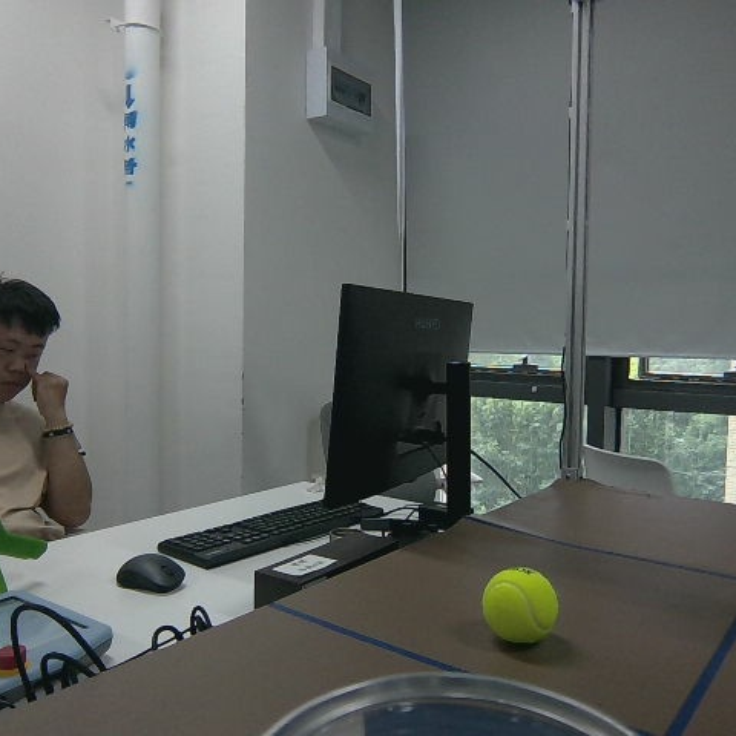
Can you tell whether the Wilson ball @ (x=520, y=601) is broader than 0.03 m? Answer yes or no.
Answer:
yes
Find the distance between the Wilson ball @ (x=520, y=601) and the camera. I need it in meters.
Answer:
Depth: 0.633 m.
